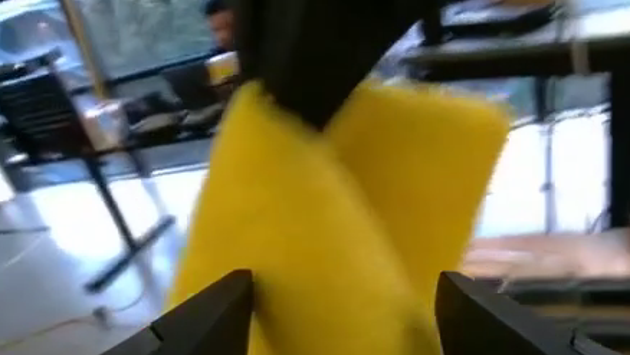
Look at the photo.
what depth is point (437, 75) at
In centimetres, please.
84.6 centimetres
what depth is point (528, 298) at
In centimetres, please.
40.0 centimetres
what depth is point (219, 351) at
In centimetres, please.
7.6 centimetres
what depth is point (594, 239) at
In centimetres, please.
46.4 centimetres
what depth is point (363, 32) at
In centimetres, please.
10.4 centimetres
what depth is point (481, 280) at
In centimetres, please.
43.2 centimetres
